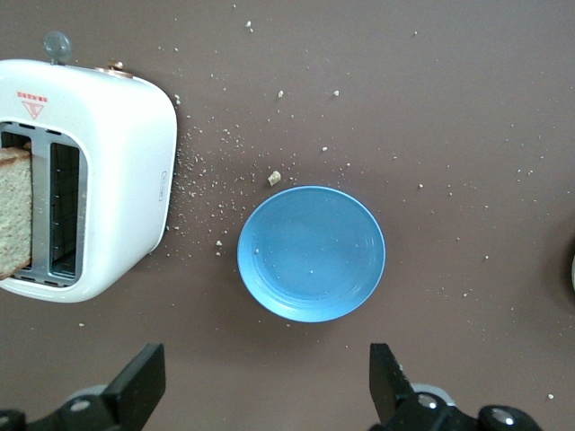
**Question:** Given that the white toaster won't move, must the blue plate @ 312,246 go left or right to reach it?
**Answer:** left

**Question:** With the gripper camera fixed, should the slice be shifted right or left to centre it horizontally?
**Answer:** right

**Question:** As the image shows it, is the blue plate @ 312,246 left or right of the red warning triangle?
**Answer:** right

